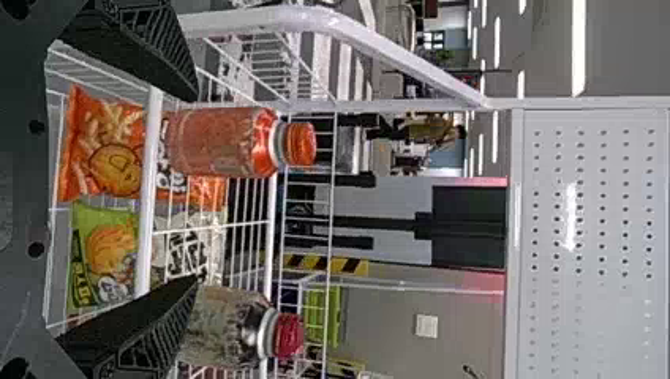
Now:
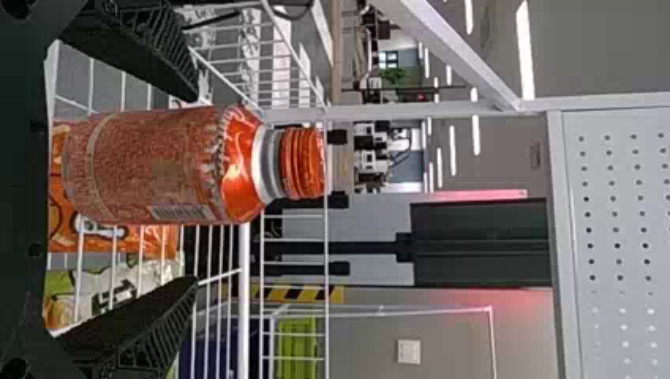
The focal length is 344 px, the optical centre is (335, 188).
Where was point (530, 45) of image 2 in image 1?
[585, 27]
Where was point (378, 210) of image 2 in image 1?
[402, 191]
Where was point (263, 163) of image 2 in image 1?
[275, 142]
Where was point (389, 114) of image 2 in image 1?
[386, 107]
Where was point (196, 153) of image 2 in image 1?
[238, 135]
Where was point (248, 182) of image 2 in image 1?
[266, 153]
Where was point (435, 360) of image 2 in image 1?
[451, 336]
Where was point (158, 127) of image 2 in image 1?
[217, 119]
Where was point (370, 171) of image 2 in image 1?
[407, 155]
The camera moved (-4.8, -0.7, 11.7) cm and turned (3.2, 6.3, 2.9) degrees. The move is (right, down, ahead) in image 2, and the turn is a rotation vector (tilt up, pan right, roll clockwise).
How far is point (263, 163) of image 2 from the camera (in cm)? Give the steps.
Match in image 1: (275, 142)
Lens distortion: small
Corrected for the turn = (275, 142) rotated by (-3.2, -6.3, -2.9) degrees = (234, 165)
Disparity in x = 234 − 263 = -29 px
Pixels from centre = 234 − 335 = -101 px
Depth = (focal length × move right − pixels from centre × move ahead) / disparity = (344 × (-4.8) − (-101) × 11.7) / (-29) = (-1651.2 − (-1181.7)) / (-29) = -469.5 / (-29) = 16.2 cm
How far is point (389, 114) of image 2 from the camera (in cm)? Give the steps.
Match in image 1: (386, 107)
Lens distortion: small
Corrected for the turn = (386, 107) rotated by (-3.2, -6.3, -2.9) degrees = (344, 126)
Disparity in x = 344 − 389 = -45 px
Pixels from centre = 344 − 335 = 9 px
Depth = (focal length × move right − pixels from centre × move ahead) / disparity = (344 × (-4.8) − 9 × 11.7) / (-45) = (-1651.2 − 105.3) / (-45) = -1756.5 / (-45) = 39.0 cm
